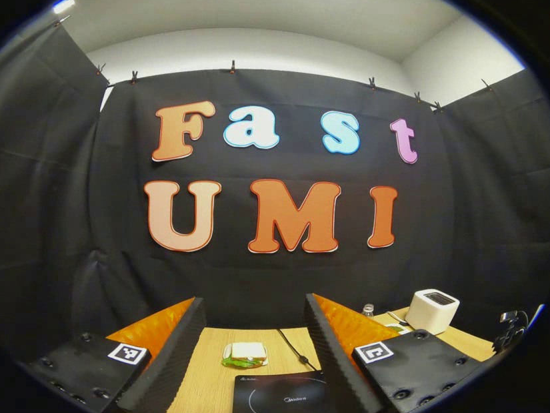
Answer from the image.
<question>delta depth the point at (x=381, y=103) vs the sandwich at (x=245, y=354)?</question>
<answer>Approx. 46.8 centimetres</answer>
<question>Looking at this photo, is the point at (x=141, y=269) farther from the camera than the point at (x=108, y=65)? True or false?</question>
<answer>False</answer>
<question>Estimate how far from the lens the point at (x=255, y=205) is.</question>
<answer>Approx. 80.2 centimetres</answer>
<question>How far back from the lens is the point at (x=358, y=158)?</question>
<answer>Approx. 87.7 centimetres</answer>
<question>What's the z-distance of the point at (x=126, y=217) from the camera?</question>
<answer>Approx. 73.3 centimetres</answer>
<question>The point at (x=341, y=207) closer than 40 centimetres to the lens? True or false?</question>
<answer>False</answer>
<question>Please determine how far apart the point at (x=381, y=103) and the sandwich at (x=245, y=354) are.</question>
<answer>Approx. 140.3 centimetres</answer>
